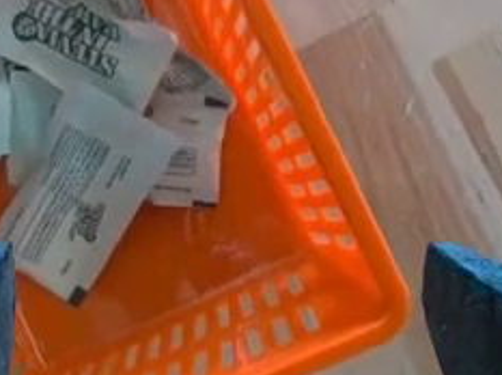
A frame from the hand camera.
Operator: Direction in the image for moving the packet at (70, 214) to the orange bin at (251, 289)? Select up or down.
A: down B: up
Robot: A
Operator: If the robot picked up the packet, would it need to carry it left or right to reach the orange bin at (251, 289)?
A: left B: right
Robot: B
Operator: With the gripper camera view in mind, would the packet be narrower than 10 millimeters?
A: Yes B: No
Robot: B
